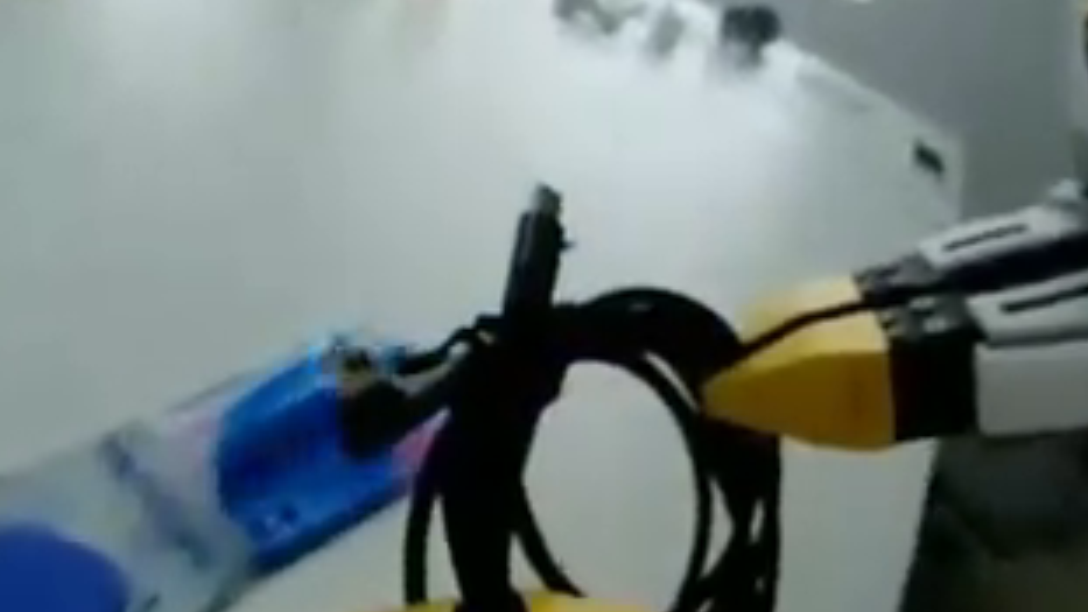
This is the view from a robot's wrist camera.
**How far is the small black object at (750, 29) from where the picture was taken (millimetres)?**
It's 1301 millimeters away.

